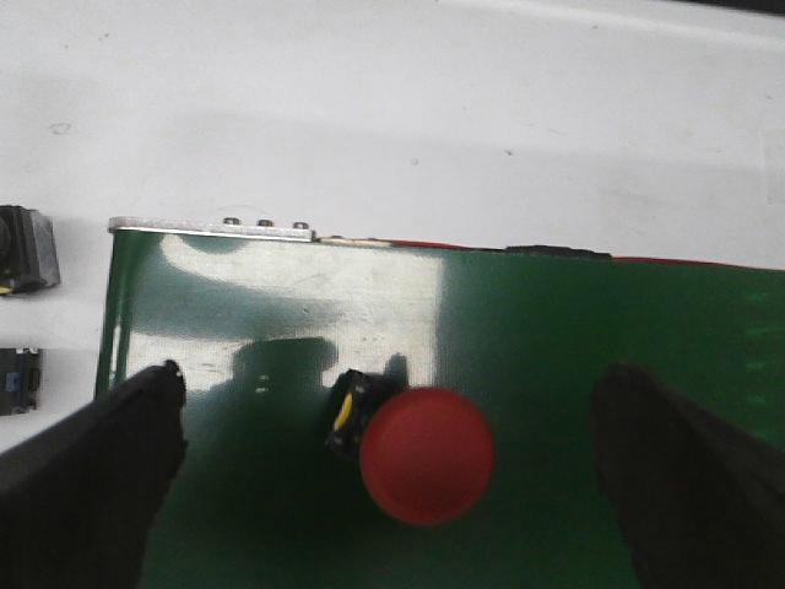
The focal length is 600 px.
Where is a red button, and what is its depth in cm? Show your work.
Pixel: (426, 448)
Endpoints: (361, 456), (492, 456)
Size in the image = 492 - 361 = 131 px
Actual size ≈ 4.1 cm
Distance from the camera = focal length × actual size / size in the image = 600 × 4.1 / 131 = 18.8 cm
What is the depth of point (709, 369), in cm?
26.2
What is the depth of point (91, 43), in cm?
31.3
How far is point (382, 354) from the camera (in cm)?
24.3
